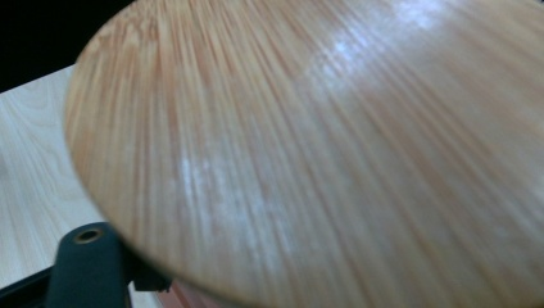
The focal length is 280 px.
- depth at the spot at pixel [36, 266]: 23 centimeters
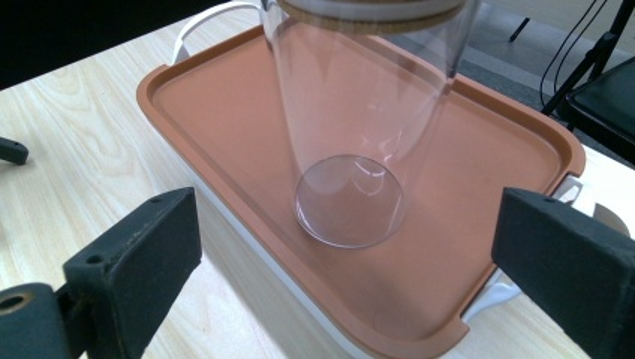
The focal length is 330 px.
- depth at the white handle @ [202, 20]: 27 centimeters
